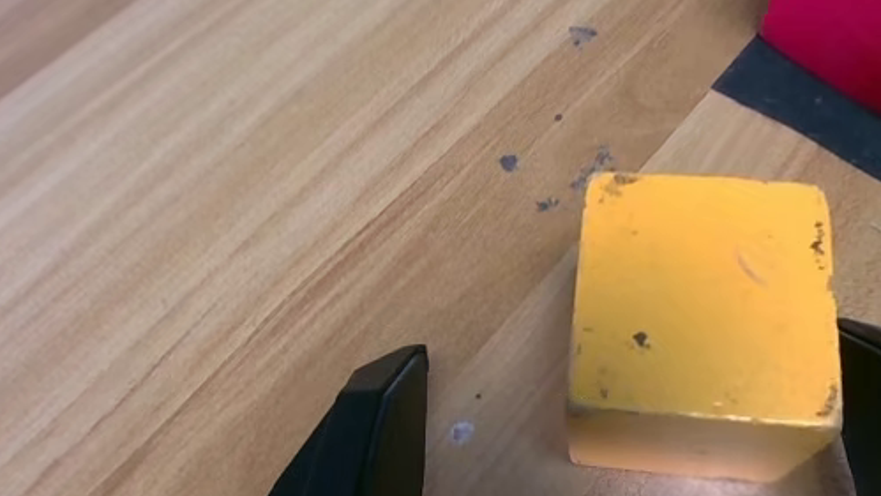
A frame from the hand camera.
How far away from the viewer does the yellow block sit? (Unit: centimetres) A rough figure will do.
10 cm
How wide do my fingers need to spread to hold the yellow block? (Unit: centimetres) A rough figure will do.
4 cm
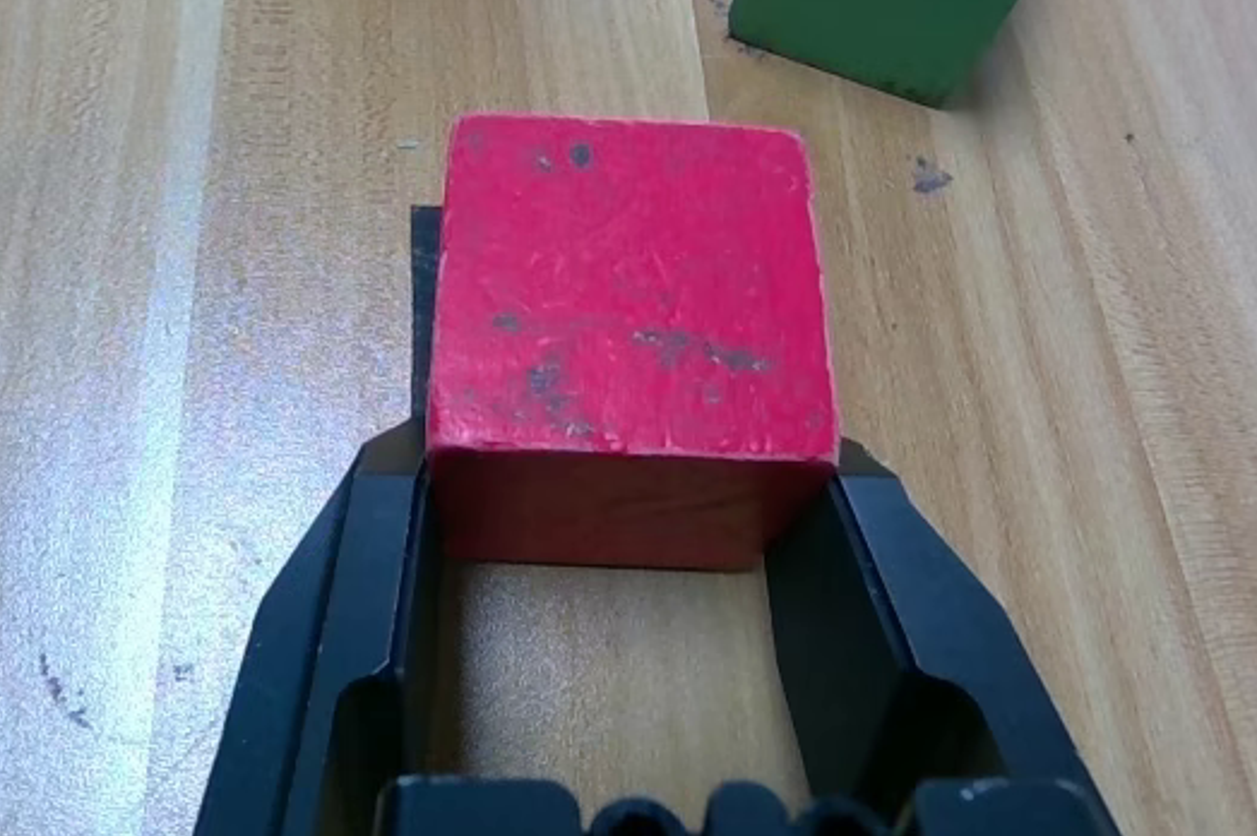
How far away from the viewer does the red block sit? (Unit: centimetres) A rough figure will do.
10 cm
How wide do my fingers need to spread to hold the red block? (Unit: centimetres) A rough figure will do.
4 cm
